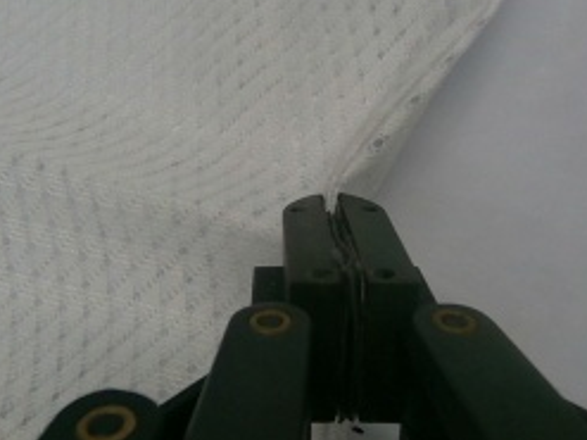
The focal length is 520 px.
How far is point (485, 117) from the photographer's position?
0.15 m

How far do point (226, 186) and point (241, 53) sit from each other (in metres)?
0.05

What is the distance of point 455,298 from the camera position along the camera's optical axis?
0.442 feet

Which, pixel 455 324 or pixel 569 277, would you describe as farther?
pixel 569 277

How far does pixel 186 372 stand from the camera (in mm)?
112

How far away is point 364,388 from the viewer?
0.257ft

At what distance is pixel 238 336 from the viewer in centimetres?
6.9

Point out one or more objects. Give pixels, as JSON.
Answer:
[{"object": "mesh", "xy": [81, 103]}]

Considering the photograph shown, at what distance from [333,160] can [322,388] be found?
0.06 metres

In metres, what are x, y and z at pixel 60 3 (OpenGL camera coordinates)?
(-0.078, 0.072, -0.169)

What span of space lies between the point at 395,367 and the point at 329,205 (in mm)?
51

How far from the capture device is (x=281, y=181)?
129 millimetres

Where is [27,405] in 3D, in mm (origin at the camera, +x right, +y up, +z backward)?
(-59, -41, -114)

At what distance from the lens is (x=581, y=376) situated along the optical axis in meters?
0.13

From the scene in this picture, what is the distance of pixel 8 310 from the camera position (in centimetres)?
12.6

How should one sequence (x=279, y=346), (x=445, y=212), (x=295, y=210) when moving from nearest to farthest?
(x=279, y=346) → (x=295, y=210) → (x=445, y=212)
